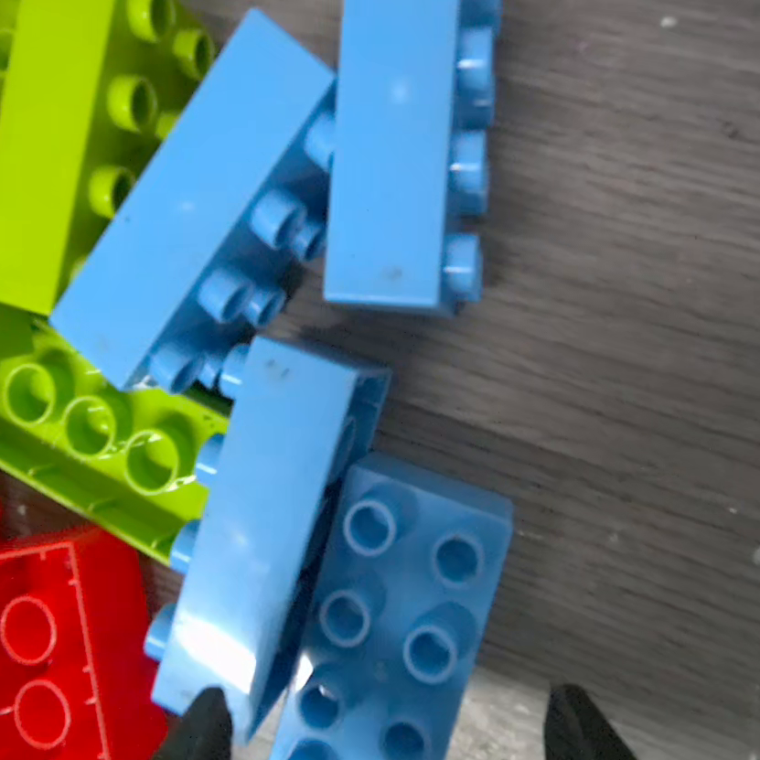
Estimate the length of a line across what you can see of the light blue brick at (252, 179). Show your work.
Physical size ≈ 6.3 cm
Endpoints: (117, 386), (327, 67)
Apparent size = √((327 − 117)² + (386 − 67)²) = 382 px
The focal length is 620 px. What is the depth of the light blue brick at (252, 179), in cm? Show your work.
Distance = focal length × physical size ÷ apparent size = 620 × 6.3 ÷ 382 = 10.2 cm
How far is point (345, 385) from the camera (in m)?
0.10
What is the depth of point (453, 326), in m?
0.13
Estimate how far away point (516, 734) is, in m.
0.13
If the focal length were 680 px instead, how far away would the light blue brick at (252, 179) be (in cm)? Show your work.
Distance = focal length × physical size ÷ apparent size = 680 × 6.3 ÷ 382 = 11.2 cm
